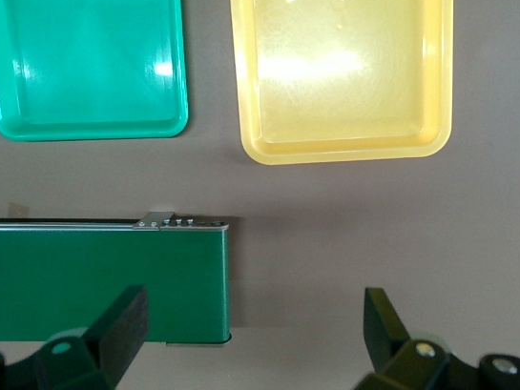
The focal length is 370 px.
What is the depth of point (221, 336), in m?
0.47
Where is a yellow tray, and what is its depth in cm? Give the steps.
Location: (343, 13)
Opposite edges: (235, 48), (451, 48)
Size in pixels = 451 - 235 = 216 px
Physical size ≈ 26.5 cm
Distance = focal length * physical size / size in pixels = 370 * 26.5 / 216 = 45.4 cm
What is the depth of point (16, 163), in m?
0.50
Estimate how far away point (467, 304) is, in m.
0.53
